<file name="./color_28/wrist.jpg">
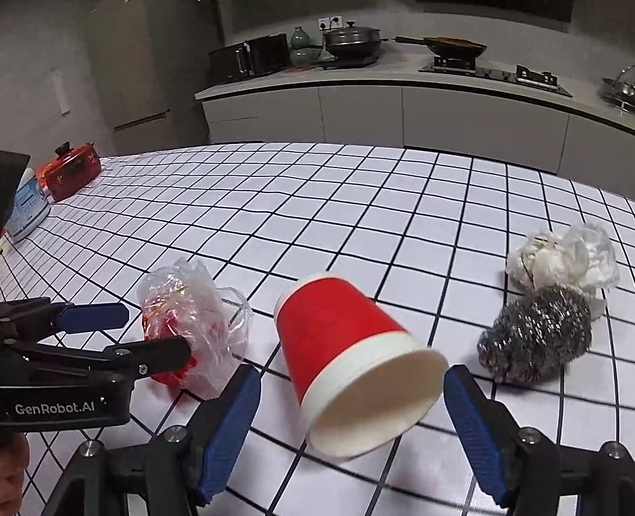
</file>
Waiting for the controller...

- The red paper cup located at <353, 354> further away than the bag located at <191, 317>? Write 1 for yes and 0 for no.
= 0
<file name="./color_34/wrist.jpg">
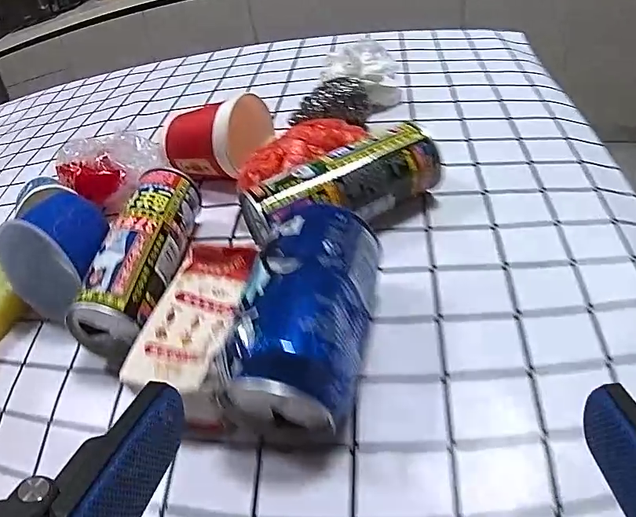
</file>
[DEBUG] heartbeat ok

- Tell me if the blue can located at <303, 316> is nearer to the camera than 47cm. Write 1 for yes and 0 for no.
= 1
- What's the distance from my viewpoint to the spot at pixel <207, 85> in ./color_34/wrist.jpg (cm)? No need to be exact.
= 56
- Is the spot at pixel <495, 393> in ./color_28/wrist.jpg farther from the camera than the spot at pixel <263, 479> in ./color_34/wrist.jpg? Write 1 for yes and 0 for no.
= 0
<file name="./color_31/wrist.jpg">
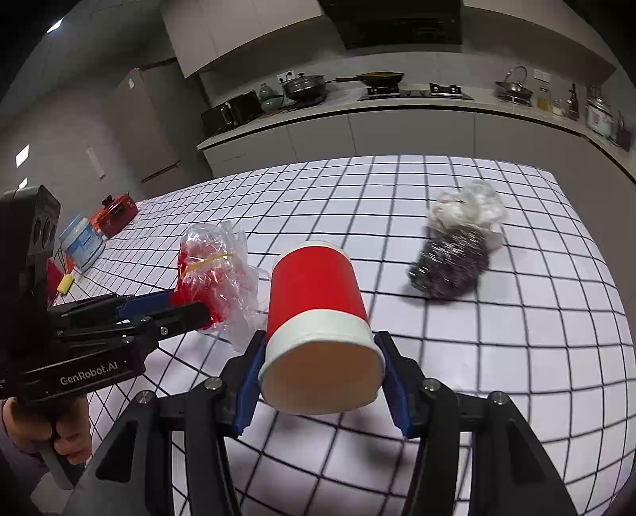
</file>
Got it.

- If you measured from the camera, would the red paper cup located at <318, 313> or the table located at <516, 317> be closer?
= red paper cup
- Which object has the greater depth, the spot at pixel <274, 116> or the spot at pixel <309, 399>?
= spot at pixel <274, 116>
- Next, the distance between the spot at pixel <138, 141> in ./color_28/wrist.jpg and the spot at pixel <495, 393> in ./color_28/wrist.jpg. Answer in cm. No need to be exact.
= 265
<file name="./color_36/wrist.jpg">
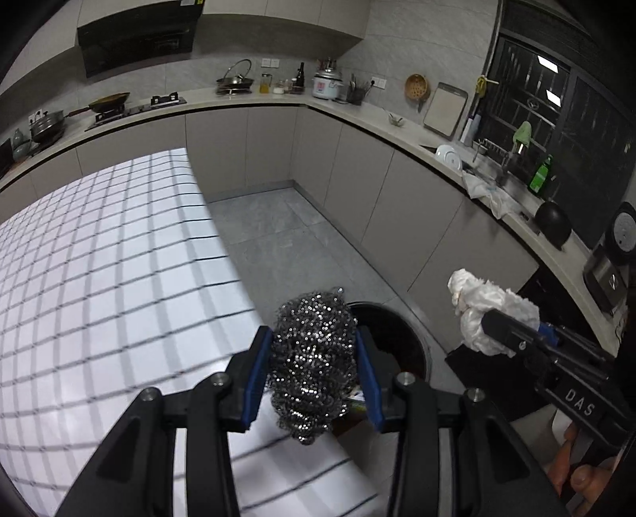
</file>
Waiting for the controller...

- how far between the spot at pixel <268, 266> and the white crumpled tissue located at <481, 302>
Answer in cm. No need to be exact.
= 134
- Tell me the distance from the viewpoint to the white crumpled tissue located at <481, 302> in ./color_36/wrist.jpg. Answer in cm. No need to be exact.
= 13
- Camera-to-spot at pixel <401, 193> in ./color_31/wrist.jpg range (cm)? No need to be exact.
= 30
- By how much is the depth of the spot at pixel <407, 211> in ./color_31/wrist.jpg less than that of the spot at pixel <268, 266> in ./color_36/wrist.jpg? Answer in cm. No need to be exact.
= 115
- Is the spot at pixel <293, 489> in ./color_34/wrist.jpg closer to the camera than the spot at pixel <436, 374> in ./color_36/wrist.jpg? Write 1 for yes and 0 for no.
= 1
